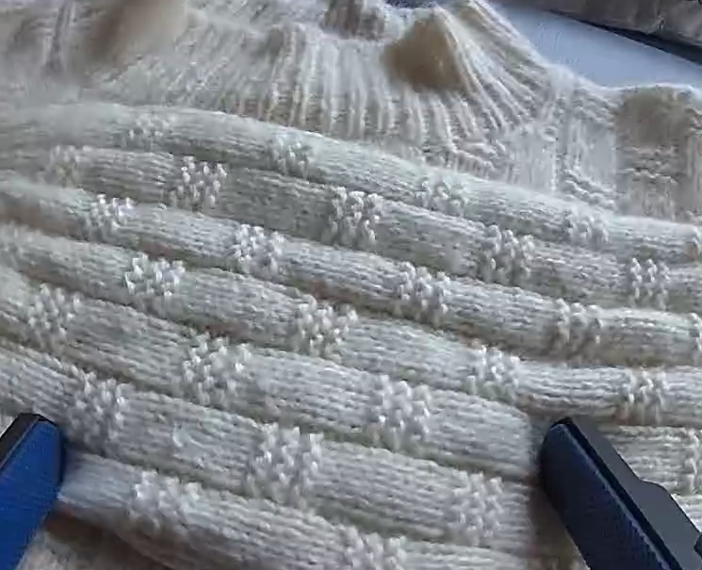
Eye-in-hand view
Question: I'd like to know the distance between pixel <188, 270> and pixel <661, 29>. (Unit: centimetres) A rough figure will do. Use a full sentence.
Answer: From pixel <188, 270> to pixel <661, 29> it is 63 cm.

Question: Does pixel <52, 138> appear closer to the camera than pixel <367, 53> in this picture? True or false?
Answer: True.

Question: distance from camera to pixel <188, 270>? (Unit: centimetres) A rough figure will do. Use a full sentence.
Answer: Pixel <188, 270> sits 12 cm from the camera.

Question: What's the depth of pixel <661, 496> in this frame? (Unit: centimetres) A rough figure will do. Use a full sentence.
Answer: The picture puts pixel <661, 496> at a depth of 8 cm.

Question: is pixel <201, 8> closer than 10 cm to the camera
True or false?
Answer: False.

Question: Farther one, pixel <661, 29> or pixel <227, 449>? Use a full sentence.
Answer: Of pixel <661, 29> and pixel <227, 449>, the more distant from the viewpoint is pixel <661, 29>.

